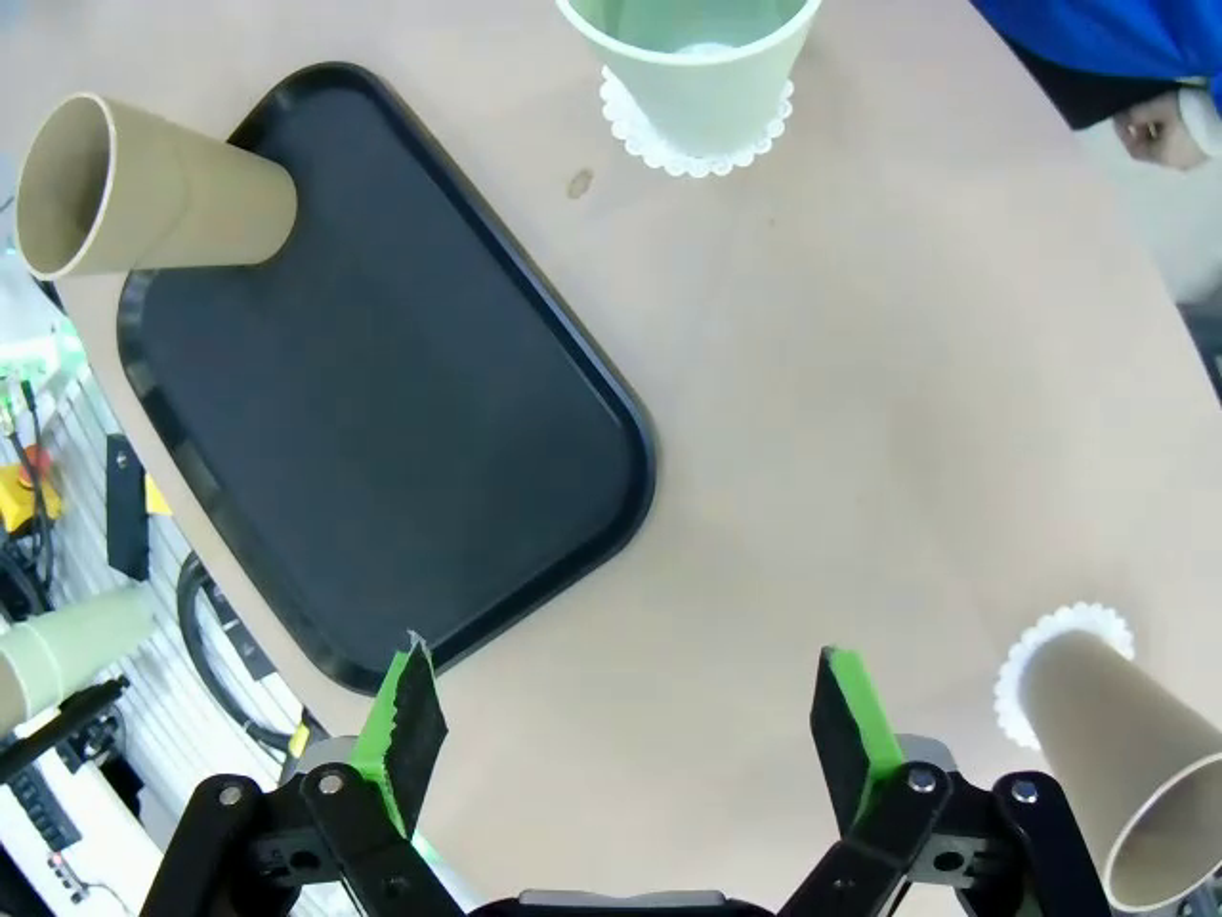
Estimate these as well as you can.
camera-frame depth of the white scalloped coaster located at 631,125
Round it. 32 centimetres
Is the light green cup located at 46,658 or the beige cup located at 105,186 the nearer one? the beige cup
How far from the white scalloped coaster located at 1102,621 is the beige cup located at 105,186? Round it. 60 centimetres
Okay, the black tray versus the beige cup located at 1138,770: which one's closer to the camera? the beige cup
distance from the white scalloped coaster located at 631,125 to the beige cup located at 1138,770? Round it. 38 centimetres
